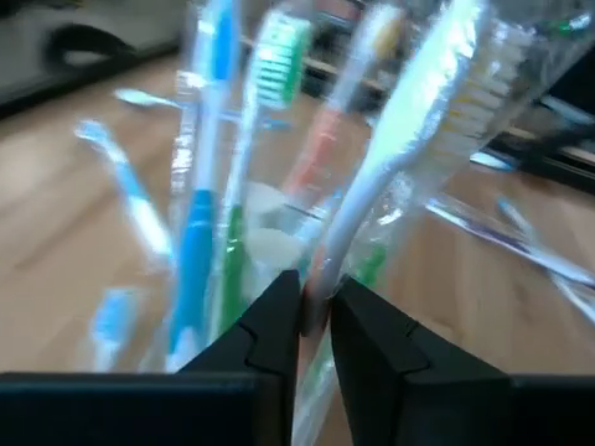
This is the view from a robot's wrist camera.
Say which is more distant from the camera: the wrapped toothbrush at (402, 148) or point (187, 71).
point (187, 71)
depth of point (149, 88)
[inches] Just the number.
18.1
From the camera's point of view, is point (96, 84) or point (107, 264) farther away?
point (96, 84)
is point (529, 268) more distant from the lens than point (104, 237)
(yes/no)
Yes.
what is distance between point (104, 237) and the wrapped toothbrush at (402, 148)
[inches] Just the number.
9.1
